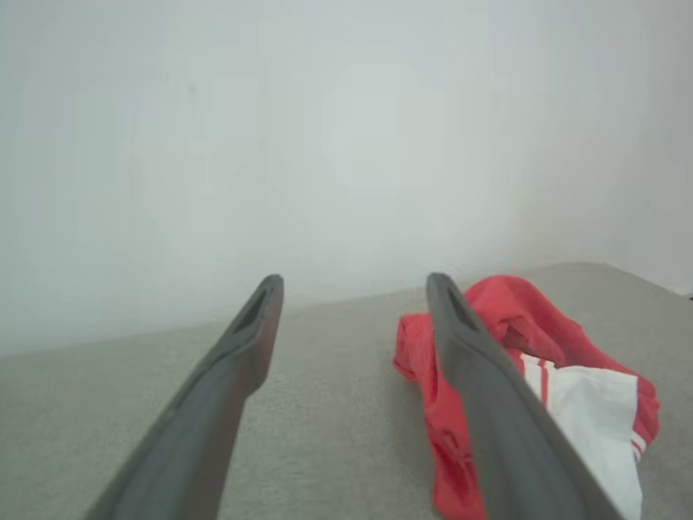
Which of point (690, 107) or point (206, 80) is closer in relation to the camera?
point (206, 80)

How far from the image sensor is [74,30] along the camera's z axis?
383 millimetres

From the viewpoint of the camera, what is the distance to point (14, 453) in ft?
0.763

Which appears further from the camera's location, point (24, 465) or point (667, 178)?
point (667, 178)

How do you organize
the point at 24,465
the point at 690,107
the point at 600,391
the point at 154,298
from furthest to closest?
the point at 690,107, the point at 154,298, the point at 24,465, the point at 600,391

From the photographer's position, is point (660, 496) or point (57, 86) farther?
point (57, 86)

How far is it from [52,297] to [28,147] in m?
0.191

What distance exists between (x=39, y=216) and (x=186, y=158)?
190 mm

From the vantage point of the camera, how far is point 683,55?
71.2 cm

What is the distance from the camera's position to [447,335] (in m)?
0.088

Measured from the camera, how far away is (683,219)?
0.925 metres

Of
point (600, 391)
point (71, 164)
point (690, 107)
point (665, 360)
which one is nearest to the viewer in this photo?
point (600, 391)

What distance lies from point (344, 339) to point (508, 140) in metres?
0.494

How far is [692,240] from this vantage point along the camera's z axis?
982 mm

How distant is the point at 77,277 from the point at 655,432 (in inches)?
25.17

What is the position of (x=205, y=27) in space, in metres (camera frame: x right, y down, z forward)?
(-0.169, -0.280, 0.426)

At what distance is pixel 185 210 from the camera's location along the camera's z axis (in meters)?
0.483

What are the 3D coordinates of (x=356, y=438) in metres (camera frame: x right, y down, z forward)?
(0.008, 0.137, 0.260)

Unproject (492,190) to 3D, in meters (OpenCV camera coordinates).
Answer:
(0.277, -0.131, 0.661)

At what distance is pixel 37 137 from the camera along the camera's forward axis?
0.400 meters

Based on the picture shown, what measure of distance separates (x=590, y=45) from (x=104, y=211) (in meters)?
0.842

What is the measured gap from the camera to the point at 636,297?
528 millimetres

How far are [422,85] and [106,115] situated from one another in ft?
1.424
